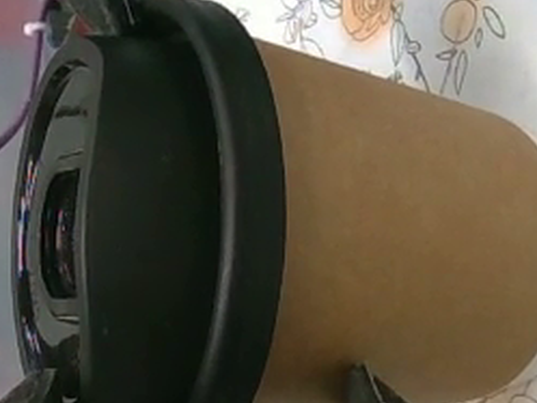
Which way, left or right, should you tell someone standing in front of the camera and facing it to turn so the black lid is straight ahead? Answer: Right
To centre the black lid by extending the frame, which side should I extend, left or right? Answer: Left
